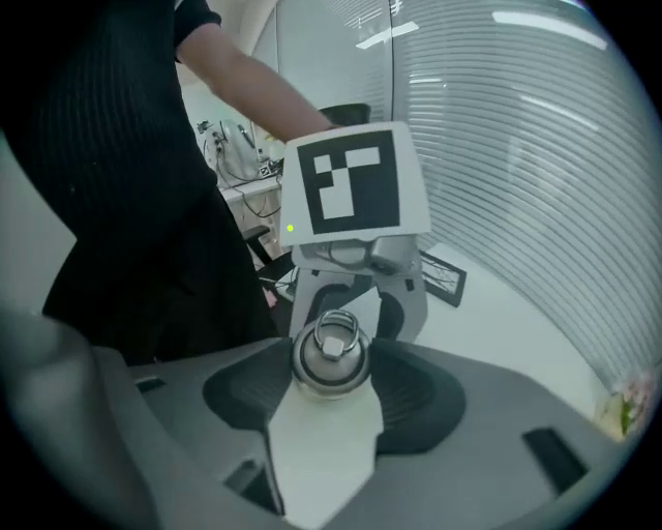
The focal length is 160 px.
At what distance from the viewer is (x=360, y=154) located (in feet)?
0.311

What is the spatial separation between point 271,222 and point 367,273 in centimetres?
108.0

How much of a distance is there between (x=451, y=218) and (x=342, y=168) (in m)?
0.456

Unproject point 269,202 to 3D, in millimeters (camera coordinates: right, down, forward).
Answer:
(-399, -384, 928)

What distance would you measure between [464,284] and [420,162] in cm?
37.9

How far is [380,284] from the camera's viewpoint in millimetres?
134

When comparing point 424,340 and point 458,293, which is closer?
point 424,340

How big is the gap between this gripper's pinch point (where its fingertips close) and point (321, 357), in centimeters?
1.9

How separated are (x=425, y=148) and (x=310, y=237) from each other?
0.503 metres

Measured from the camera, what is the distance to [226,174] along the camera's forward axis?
76.0 centimetres

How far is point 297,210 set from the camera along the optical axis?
0.111m

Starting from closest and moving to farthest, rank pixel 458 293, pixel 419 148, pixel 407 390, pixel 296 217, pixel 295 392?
pixel 407 390, pixel 296 217, pixel 295 392, pixel 458 293, pixel 419 148

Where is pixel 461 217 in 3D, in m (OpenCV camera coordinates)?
(0.369, -0.126, 0.359)

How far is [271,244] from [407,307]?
4.221 feet

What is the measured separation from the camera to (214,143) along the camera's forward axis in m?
0.646

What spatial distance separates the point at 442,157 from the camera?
0.338 m

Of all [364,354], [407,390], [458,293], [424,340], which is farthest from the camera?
[458,293]

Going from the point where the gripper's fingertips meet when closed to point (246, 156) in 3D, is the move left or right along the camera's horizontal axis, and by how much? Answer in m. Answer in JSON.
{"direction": "left", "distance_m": 0.521}

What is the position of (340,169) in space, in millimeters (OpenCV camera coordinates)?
(6, -64, 99)

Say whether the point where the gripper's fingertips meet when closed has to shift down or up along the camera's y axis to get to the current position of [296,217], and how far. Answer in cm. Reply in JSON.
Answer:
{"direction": "up", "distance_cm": 8.6}

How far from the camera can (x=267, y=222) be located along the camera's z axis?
3.418ft

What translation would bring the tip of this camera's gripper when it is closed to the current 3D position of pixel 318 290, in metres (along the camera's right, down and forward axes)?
(-0.006, -0.027, 0.034)

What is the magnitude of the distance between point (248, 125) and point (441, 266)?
1.245 metres

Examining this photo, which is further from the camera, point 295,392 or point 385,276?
point 295,392

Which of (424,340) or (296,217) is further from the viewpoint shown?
(424,340)

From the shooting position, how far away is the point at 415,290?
132 mm

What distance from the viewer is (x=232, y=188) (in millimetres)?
799
